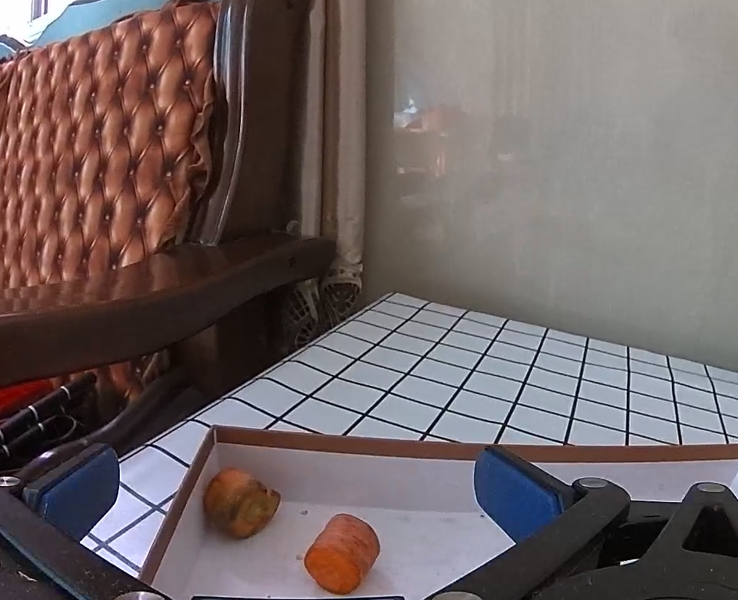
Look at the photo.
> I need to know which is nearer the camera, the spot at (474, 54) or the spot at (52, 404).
the spot at (52, 404)
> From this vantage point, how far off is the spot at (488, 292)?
0.63 metres
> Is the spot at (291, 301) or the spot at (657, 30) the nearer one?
the spot at (657, 30)
